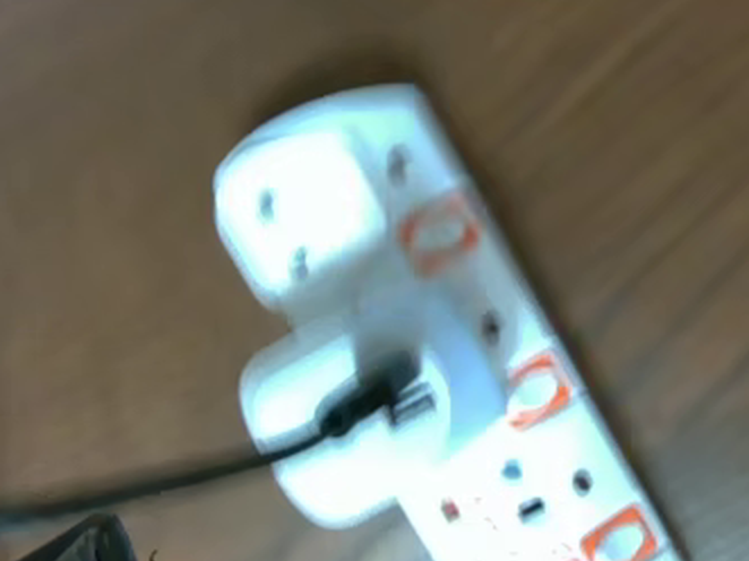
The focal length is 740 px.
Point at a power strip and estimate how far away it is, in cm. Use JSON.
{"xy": [358, 229], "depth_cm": 21.1}
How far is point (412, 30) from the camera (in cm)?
23.2
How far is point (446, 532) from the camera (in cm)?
22.7
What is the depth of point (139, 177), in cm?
24.7
